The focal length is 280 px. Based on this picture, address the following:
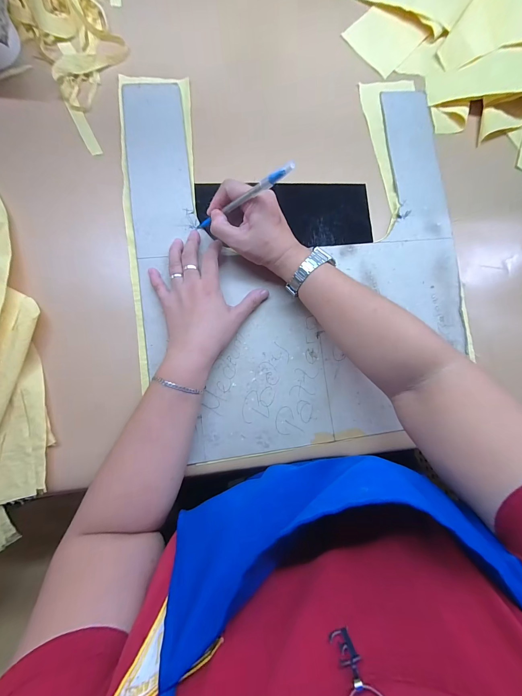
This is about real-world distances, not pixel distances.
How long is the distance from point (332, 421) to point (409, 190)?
13.74 inches

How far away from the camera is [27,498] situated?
300 millimetres

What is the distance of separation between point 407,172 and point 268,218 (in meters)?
0.253

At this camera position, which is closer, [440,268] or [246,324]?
[246,324]

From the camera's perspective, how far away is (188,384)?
0.992 feet

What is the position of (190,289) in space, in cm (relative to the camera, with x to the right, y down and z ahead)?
(-8.3, -7.0, 32.9)

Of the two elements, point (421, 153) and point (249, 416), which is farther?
point (421, 153)

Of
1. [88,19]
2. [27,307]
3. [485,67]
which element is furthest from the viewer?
[485,67]

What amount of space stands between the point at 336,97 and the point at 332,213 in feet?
0.637

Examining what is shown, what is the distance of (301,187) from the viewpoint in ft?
1.272

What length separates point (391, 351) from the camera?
0.271 m

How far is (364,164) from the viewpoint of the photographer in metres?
0.412

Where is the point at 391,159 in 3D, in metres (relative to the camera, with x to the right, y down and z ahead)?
(0.192, -0.276, 0.408)

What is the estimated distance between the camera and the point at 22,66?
0.348 meters

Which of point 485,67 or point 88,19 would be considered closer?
point 88,19

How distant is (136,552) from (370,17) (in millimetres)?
763

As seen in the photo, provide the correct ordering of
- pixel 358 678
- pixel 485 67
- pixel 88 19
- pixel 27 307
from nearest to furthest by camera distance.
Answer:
pixel 358 678, pixel 27 307, pixel 88 19, pixel 485 67

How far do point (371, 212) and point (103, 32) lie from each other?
0.429 metres

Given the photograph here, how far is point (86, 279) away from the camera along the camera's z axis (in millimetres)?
341

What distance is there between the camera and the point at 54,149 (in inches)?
13.70

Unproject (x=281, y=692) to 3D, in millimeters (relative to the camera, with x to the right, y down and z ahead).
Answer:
(10, 162, 130)

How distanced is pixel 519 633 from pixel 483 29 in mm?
694

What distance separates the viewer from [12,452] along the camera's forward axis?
0.302m
